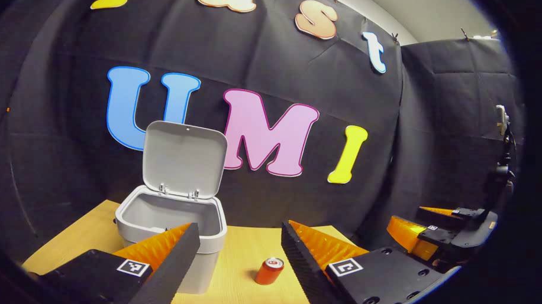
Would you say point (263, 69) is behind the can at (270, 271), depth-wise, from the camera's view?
yes
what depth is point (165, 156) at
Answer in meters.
0.395 m
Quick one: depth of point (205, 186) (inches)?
17.7 in
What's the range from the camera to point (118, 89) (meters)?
0.438 m
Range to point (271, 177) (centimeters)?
72.8 cm
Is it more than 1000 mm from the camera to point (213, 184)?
no
